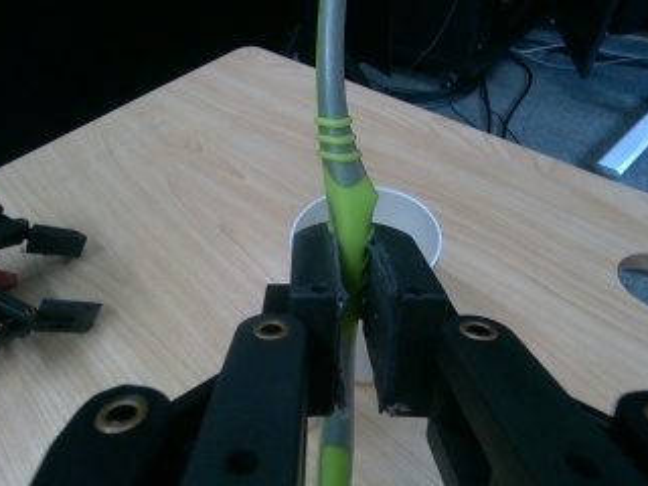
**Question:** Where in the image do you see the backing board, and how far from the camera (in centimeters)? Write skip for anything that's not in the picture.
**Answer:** skip

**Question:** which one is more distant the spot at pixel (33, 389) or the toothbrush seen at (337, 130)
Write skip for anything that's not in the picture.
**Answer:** The farther one is the spot at pixel (33, 389).

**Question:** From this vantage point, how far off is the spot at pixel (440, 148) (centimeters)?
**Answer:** 42.3 centimetres.

